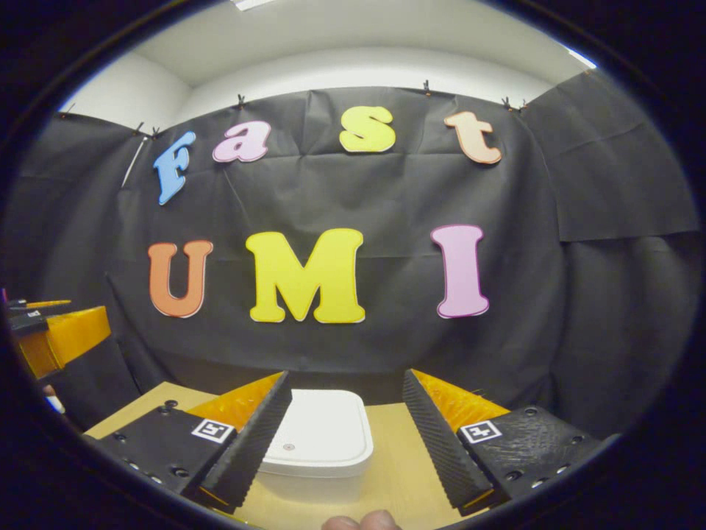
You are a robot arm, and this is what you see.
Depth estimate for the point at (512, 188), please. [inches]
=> About 24.3 in
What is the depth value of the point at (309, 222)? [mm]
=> About 679 mm
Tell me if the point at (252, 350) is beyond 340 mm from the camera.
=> Yes
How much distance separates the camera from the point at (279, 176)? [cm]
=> About 70.1 cm
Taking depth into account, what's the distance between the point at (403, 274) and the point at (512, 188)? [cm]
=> About 51.7 cm
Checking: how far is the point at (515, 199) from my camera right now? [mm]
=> About 616 mm
